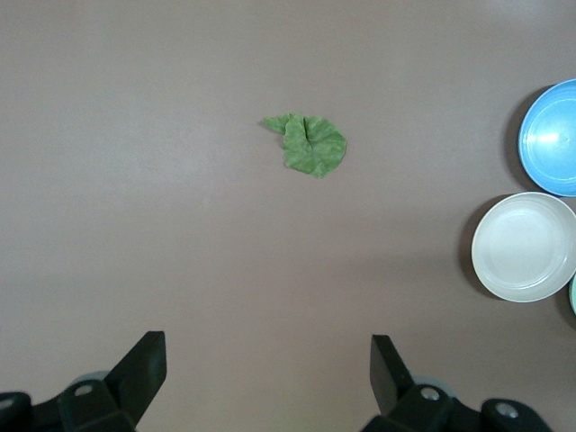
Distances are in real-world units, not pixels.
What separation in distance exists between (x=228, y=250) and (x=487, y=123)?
0.513 metres

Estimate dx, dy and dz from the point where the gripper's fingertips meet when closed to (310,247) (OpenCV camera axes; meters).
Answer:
(0.045, -0.013, 0.471)

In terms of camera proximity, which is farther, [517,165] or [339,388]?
[339,388]

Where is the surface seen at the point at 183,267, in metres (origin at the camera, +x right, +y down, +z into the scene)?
(-0.198, 0.088, 0.639)

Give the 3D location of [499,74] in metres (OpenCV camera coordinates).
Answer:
(0.361, -0.253, 0.600)

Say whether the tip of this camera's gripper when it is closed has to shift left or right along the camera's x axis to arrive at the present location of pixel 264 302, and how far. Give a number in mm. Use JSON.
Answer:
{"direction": "left", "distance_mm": 39}

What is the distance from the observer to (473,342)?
0.656 meters

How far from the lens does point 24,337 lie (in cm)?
65.4

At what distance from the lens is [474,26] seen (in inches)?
23.26

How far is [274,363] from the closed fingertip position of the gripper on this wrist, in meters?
0.540

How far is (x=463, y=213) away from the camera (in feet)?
2.061

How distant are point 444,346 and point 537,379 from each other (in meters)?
0.196

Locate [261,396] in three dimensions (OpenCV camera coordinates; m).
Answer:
(-0.057, 0.340, 0.669)

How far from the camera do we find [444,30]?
59.1 centimetres

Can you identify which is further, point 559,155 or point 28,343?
point 28,343

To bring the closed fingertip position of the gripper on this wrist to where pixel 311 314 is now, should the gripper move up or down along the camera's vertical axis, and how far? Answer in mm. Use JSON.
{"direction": "down", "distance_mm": 114}

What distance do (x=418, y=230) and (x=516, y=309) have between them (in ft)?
0.793

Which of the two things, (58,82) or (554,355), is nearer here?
(58,82)

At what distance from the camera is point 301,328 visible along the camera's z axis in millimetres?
653

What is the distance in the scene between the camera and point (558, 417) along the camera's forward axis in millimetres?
674

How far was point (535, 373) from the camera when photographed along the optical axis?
26.12 inches

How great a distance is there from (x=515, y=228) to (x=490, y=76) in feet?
0.889

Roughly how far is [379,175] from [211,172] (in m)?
0.299

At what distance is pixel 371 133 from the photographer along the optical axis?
61.2 centimetres

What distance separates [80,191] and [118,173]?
0.253ft
